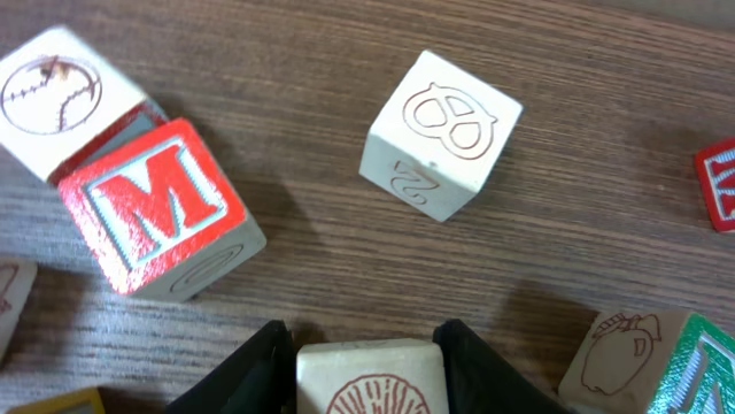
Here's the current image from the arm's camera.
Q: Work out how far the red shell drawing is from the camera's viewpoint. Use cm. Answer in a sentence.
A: The range from the camera to the red shell drawing is 7 cm.
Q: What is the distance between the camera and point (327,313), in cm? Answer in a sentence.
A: Point (327,313) lies at roughly 11 cm from the camera.
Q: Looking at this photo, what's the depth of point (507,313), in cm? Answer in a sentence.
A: Point (507,313) sits 11 cm from the camera.
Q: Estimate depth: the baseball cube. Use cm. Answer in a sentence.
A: The depth of the baseball cube is 9 cm.
